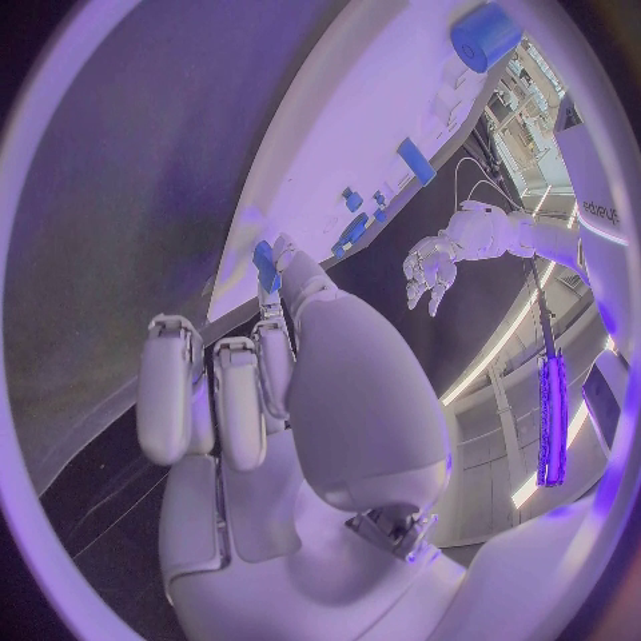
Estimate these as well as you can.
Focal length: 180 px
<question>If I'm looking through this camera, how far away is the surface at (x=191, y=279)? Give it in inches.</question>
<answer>4.0 inches</answer>
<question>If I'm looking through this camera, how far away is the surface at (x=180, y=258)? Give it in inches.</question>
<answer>3.2 inches</answer>
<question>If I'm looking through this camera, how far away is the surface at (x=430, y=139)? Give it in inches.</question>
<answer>6.7 inches</answer>
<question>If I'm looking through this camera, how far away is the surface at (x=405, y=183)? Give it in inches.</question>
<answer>11.0 inches</answer>
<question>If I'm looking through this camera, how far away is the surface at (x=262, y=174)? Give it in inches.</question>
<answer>3.0 inches</answer>
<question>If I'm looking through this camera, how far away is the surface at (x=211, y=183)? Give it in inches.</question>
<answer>2.5 inches</answer>
